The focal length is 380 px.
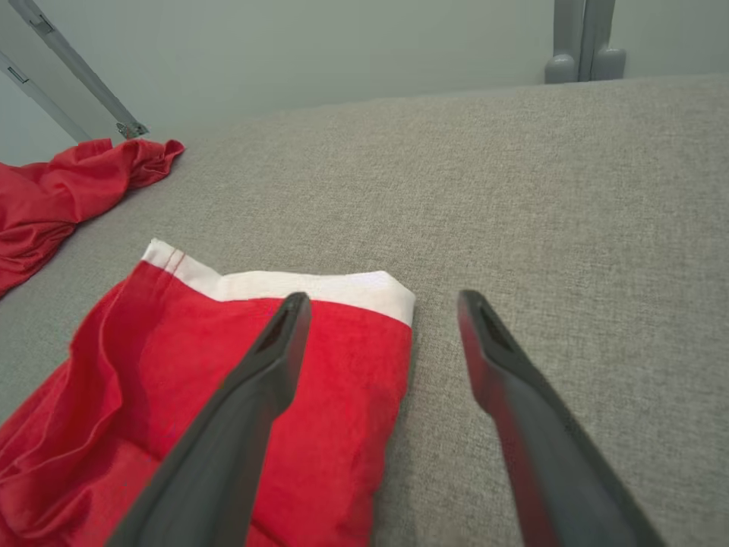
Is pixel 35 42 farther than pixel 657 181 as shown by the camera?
Yes

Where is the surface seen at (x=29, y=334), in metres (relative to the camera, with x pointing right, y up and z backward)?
(-0.265, -0.049, -0.290)

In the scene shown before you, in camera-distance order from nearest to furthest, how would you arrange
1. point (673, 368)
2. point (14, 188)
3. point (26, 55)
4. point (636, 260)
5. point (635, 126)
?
point (673, 368), point (636, 260), point (635, 126), point (14, 188), point (26, 55)

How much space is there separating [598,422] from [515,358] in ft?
0.26

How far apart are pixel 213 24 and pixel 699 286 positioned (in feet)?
2.32

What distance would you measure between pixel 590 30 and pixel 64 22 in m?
0.88

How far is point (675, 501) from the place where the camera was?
0.372ft

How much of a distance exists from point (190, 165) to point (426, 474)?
1.122ft

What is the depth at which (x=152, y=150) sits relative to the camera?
343 millimetres

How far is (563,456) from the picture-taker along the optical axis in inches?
2.41

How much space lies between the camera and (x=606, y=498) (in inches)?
2.13

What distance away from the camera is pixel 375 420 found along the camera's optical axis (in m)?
0.15

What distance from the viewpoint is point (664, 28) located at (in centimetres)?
42.0

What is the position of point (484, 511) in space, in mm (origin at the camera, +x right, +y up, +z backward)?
(42, -84, -130)

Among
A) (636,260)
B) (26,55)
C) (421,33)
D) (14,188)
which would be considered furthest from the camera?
(26,55)

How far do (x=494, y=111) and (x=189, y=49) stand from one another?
0.61 meters

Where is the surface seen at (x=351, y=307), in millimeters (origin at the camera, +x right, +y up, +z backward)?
(-7, -17, -185)

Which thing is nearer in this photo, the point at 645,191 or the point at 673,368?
the point at 673,368

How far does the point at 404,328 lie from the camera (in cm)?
16.9

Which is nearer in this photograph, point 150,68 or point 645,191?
point 645,191

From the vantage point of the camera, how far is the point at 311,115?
0.36 metres

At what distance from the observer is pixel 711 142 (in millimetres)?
187

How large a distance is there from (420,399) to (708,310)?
0.12 metres
